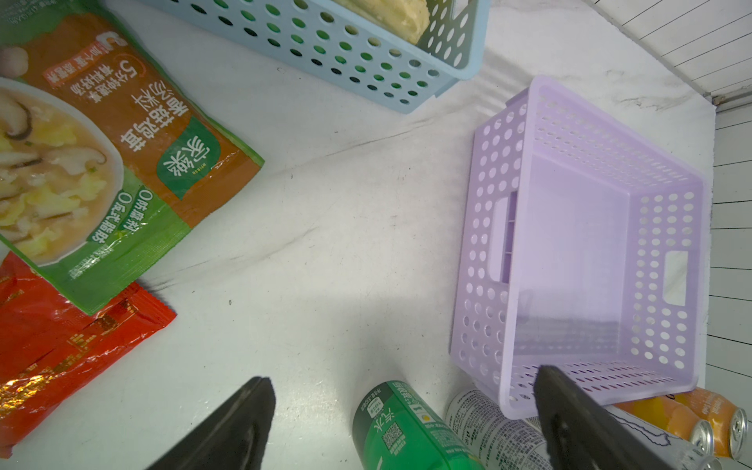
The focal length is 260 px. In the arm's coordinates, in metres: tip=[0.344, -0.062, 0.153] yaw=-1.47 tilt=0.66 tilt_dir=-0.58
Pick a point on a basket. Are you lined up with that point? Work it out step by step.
Basket: pixel (484, 309)
Where the gripper would land if lowered vertically: (317, 307)
Gap right in the image ≈ 0.130 m
Gap up in the image ≈ -0.004 m
Image right, in the arm's axes = (cos(yaw), sin(yaw)) = (cos(-1.47), sin(-1.47)) = (0.101, -0.995)
Image up, in the arm's axes = (-sin(yaw), cos(yaw)) = (0.995, 0.101)
Move = gap right * image right + gap up * image up = 0.130 * (0.101, -0.995) + (-0.004) * (0.995, 0.101) = (0.009, -0.130) m
Target = tip + move = (0.344, -0.062) + (0.009, -0.130) = (0.353, -0.192) m
Length of the move = sqrt(0.009^2 + (-0.130)^2) = 0.130 m
Lined up (within 0.02 m)? 0.130 >= 0.02, so no
